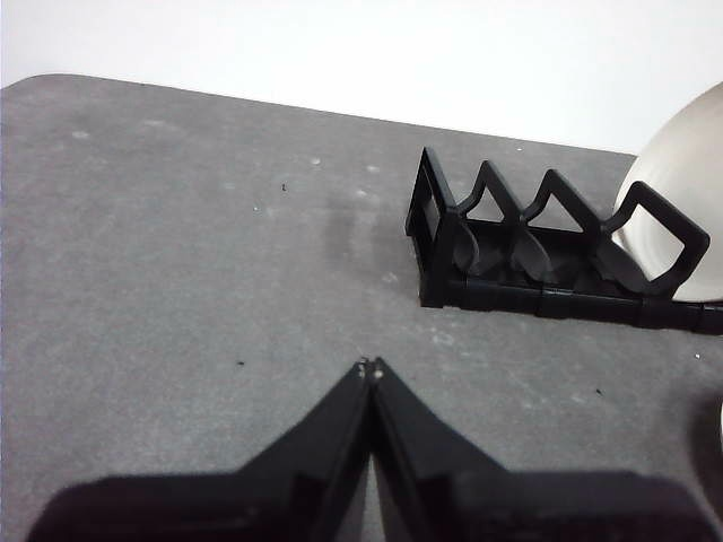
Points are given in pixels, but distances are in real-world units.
How far from point <240, 364> is point <176, 297>?
=> Estimated: 2.8 inches.
Is it point <253, 262> or point <533, 157> that's closer to the camera?
=> Pretty sure it's point <253, 262>.
For this image, determine the depth of point <415, 410>.
=> Somewhere near 3.9 inches.
Give the depth of point <229, 237> relative to the camera.
=> It's roughly 15.8 inches from the lens.
